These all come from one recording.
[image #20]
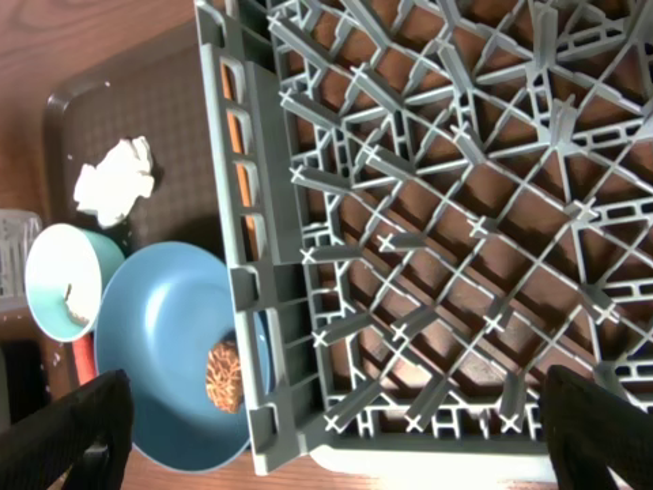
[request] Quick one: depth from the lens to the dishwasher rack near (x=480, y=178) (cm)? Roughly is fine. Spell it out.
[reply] thirty-two centimetres
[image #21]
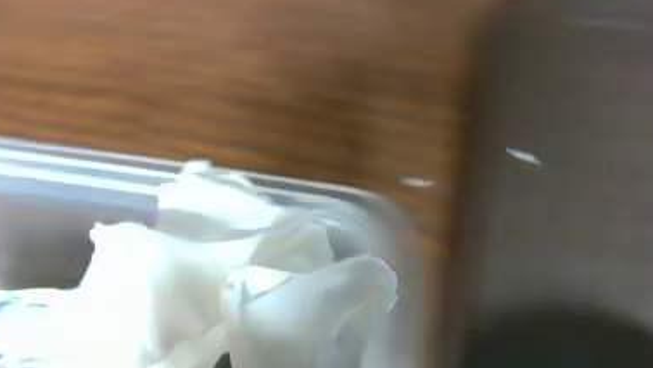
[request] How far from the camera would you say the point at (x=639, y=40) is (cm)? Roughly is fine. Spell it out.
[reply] twenty-seven centimetres
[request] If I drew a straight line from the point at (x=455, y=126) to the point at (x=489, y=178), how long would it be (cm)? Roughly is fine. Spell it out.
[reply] three centimetres
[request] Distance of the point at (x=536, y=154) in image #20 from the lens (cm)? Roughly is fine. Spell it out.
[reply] thirty centimetres
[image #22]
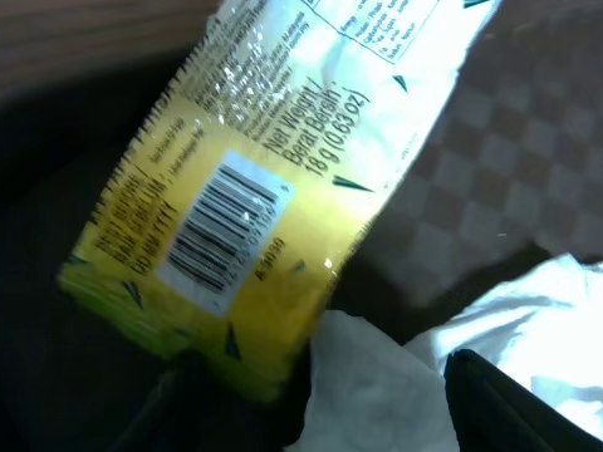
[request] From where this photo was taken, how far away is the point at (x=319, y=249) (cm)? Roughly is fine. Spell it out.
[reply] eight centimetres
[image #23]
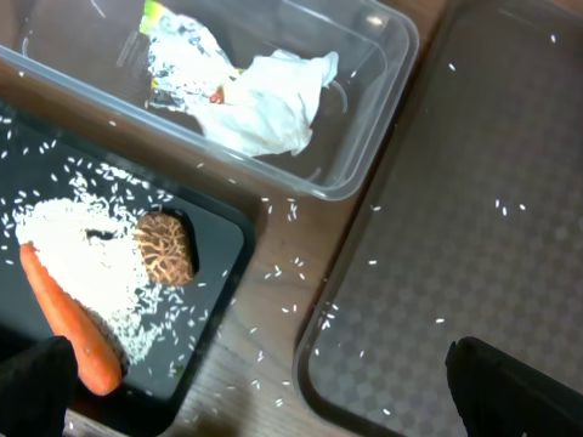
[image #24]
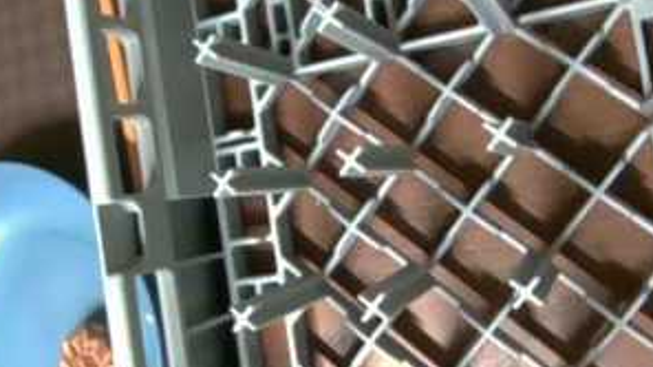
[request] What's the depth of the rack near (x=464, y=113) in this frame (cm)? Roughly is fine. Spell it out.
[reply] thirty-three centimetres
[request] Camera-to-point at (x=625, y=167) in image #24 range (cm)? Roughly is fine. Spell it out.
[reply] thirty-one centimetres
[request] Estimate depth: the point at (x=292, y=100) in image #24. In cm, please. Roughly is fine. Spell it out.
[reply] thirty-six centimetres
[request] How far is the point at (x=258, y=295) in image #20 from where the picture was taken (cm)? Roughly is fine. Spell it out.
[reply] thirty-two centimetres
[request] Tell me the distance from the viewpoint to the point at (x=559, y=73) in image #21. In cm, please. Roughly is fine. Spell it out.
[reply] twenty-seven centimetres
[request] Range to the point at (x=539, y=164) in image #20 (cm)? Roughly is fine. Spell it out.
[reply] twenty-nine centimetres
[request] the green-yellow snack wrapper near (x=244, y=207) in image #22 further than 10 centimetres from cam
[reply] no
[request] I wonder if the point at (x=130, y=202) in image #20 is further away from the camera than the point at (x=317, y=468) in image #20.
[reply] yes
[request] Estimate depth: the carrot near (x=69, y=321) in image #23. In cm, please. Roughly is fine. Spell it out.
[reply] thirty centimetres
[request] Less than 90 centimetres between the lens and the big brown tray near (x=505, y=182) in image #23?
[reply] yes
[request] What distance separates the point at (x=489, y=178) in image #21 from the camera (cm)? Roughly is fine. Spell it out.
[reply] twenty-six centimetres
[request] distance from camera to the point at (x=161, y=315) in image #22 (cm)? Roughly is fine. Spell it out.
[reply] nine centimetres
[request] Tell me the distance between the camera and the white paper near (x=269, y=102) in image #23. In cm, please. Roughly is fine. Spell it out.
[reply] thirty-two centimetres
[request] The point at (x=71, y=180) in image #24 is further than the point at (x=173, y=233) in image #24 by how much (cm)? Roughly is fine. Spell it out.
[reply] eight centimetres
